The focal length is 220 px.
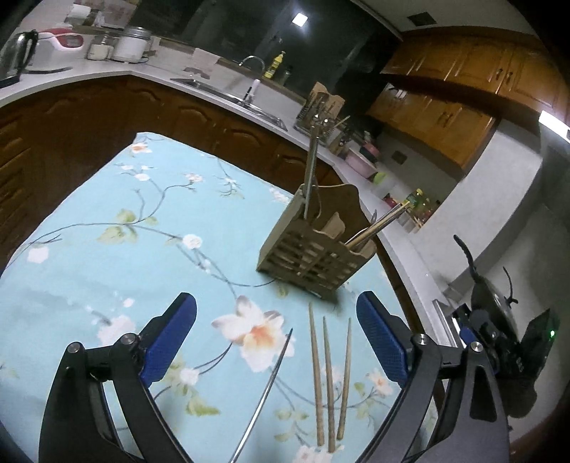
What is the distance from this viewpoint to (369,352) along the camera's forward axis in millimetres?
335

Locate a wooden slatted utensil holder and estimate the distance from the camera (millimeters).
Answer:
[314,256], 329 millimeters

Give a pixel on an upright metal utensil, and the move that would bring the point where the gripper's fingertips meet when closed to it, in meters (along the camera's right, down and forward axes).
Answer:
(311,167), offset (0.048, -0.120, 0.142)

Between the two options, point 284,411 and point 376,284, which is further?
point 376,284

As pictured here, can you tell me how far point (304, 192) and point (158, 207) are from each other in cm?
23.6

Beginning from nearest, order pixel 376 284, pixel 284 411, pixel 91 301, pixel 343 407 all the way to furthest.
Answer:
pixel 91 301 → pixel 284 411 → pixel 343 407 → pixel 376 284

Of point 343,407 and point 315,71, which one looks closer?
point 343,407

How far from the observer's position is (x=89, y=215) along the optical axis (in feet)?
0.764

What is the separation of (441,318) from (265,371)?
0.587 meters

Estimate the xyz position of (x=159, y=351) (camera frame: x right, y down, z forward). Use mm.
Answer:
(-45, 45, 68)

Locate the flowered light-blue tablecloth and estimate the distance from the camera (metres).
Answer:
(125, 249), 0.240 metres

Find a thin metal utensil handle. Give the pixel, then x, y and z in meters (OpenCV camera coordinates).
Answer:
[264,395], at (-0.012, 0.185, 0.202)

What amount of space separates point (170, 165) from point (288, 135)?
2.988ft

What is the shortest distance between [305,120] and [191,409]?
168.1 cm

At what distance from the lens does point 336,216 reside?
13.44 inches

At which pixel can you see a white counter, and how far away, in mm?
(209,97), 1007 mm

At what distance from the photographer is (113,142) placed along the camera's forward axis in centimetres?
108.5

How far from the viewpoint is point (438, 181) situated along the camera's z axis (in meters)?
1.099

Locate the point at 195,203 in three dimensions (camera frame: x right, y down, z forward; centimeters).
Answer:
(-14.6, -5.6, 38.7)

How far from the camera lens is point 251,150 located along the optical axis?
4.064 ft

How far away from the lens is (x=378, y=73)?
1.424m

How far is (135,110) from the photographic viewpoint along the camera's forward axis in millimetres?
989
